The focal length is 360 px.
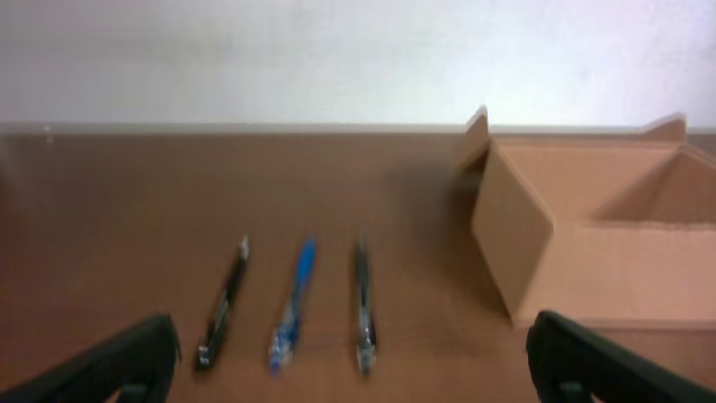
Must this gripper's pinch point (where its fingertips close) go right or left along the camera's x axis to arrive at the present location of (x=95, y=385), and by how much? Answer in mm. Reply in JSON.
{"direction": "left", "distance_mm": 47}

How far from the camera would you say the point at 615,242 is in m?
0.25

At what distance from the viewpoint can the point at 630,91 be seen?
0.60 metres

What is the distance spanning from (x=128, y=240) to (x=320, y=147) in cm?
28.3

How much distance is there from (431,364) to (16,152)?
621 mm

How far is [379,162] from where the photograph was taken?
51.3cm

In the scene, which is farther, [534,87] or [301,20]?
[534,87]

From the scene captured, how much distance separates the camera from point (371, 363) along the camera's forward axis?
0.852 ft

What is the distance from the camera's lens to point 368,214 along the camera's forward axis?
0.41 metres

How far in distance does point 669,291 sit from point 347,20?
1.604 feet

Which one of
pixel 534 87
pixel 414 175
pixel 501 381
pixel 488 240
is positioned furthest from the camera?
pixel 534 87

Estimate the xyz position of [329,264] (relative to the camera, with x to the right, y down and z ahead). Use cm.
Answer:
(-2.7, 5.8, 34.2)

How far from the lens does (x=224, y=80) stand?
1.862 feet

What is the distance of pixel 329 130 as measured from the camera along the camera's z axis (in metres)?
0.60

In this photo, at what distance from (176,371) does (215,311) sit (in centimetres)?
5.2

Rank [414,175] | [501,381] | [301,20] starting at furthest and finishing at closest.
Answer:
[301,20] > [414,175] > [501,381]

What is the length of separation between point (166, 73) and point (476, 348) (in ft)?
1.87

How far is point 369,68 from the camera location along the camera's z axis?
567 mm

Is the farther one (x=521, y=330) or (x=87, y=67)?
(x=87, y=67)

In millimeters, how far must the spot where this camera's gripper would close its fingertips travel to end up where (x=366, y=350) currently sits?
187

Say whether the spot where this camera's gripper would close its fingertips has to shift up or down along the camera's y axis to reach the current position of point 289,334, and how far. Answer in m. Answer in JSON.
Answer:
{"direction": "down", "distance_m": 0.066}

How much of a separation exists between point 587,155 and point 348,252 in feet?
0.85

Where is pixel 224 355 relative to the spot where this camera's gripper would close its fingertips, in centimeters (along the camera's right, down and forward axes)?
(-9.6, 7.7, 16.6)

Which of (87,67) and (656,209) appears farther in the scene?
(87,67)

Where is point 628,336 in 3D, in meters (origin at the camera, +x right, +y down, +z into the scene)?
(0.214, 0.106, 0.285)

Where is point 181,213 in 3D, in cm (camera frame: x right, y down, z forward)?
(-19.6, 1.2, 40.2)

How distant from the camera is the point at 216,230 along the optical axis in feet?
1.24
